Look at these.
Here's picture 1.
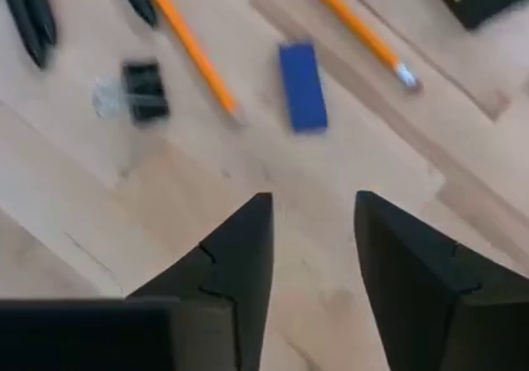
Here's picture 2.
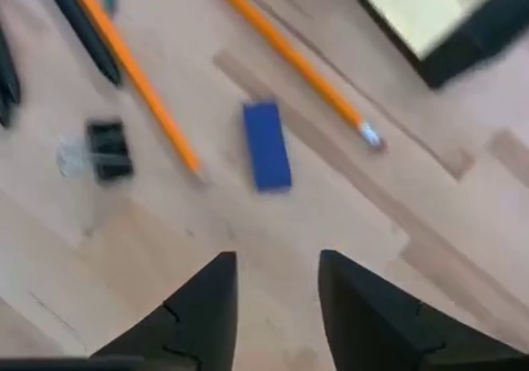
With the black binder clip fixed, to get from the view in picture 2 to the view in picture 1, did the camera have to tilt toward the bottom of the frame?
Yes.
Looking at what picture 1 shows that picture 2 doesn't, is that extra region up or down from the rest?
Down.
